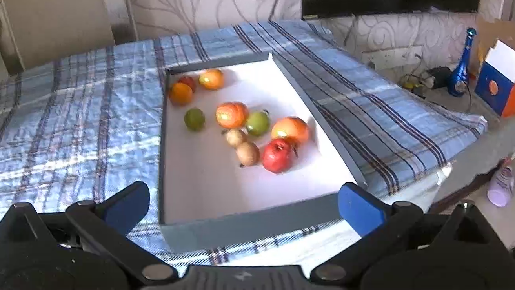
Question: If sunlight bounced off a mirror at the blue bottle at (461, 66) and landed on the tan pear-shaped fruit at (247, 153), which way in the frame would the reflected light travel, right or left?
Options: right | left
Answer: left

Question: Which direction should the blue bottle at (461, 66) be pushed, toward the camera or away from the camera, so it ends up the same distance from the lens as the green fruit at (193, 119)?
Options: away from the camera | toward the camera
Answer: toward the camera

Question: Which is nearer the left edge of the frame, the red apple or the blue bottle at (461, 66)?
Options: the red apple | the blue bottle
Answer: the red apple

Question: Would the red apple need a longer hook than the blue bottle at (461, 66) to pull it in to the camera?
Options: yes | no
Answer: no

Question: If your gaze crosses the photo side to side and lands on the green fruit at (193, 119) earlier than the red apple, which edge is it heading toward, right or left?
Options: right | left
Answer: right

